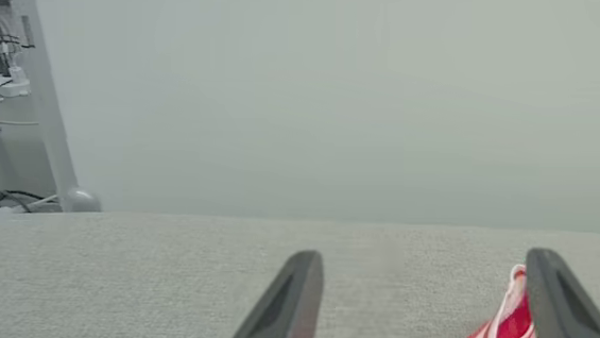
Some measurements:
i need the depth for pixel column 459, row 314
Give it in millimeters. Depth: 311 millimeters.
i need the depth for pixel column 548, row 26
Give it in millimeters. Depth: 542 millimeters.
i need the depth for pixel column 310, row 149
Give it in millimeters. Depth: 654 millimeters.
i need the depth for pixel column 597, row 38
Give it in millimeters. Depth: 538 millimeters.
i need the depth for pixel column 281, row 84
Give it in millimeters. Depth: 625 millimeters.
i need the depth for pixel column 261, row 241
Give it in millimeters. Depth: 404 millimeters.
